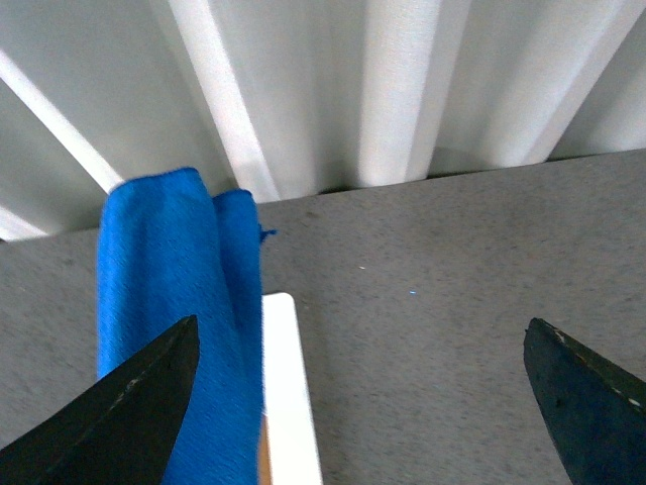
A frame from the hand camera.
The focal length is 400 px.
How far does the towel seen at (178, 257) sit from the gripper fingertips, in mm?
Approx. 190 mm.
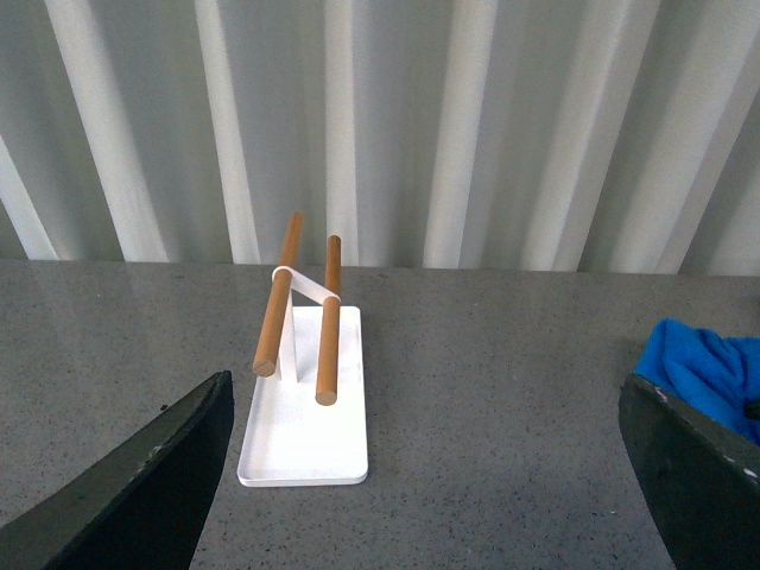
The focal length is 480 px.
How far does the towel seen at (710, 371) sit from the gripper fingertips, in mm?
Approx. 445 mm.
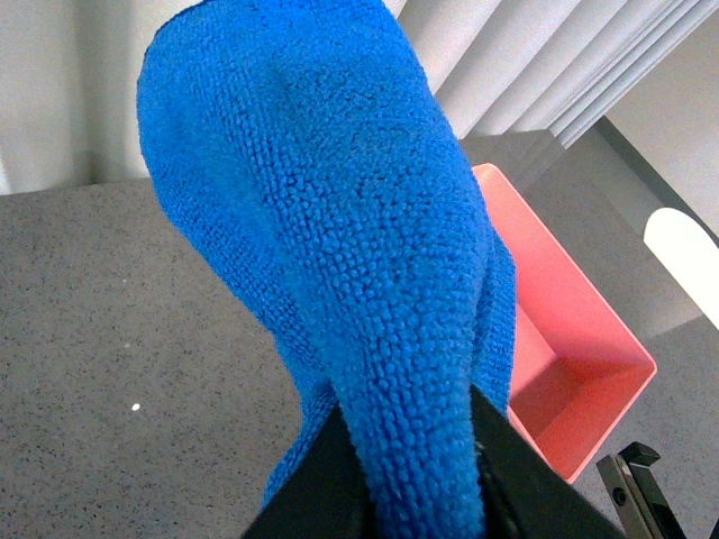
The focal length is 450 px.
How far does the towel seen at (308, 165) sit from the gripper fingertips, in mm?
Approx. 49 mm.
